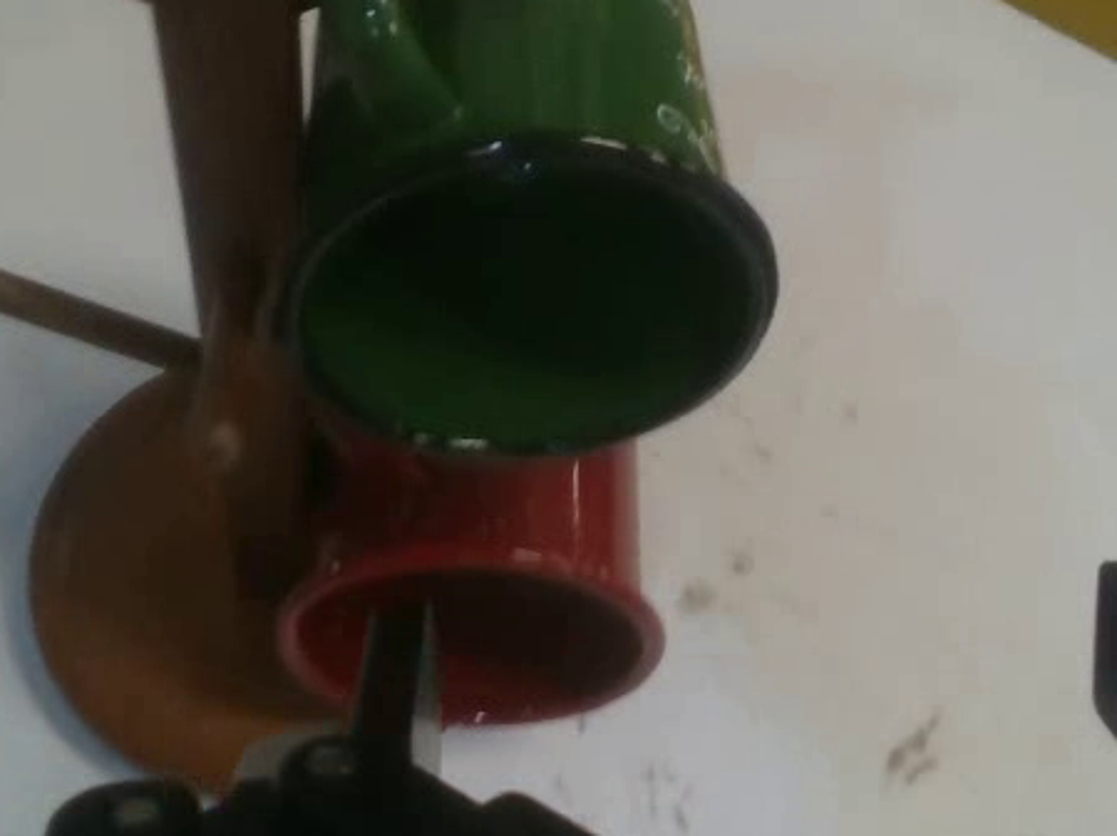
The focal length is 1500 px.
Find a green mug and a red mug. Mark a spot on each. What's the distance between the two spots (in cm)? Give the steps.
Green mug: pixel (534, 271), depth ≈ 32.0 cm
Red mug: pixel (522, 549), depth ≈ 34.6 cm
Offset in the image plane ≈ 6.3 cm
Depth offset = 34.6 − 32.0 = 2.6 cm
Straight-line distance = √(offset in the image plane² + depth offset²) = √(6.3² + 2.6²) = 6.8 cm
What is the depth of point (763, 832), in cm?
45.6
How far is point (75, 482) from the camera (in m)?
0.464
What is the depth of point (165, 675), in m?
0.443
